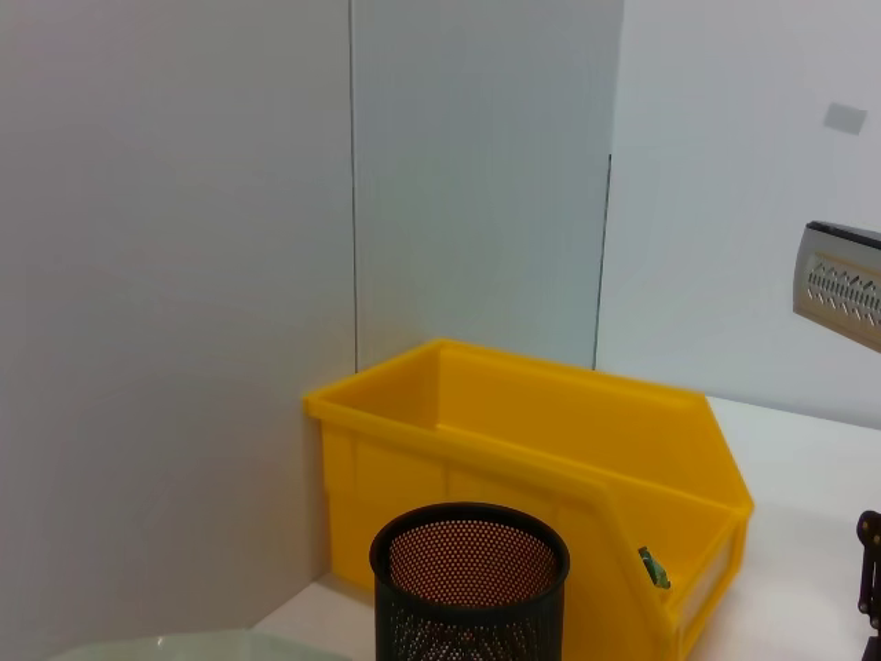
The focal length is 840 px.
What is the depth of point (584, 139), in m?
0.739
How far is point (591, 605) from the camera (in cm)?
39.4
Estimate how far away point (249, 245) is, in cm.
40.9
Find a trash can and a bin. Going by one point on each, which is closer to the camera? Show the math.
Trash can: at (470, 574), depth ≈ 37.5 cm
Bin: at (622, 462), depth ≈ 50.9 cm
Compare the depths: 37.5 < 50.9
Closer: trash can
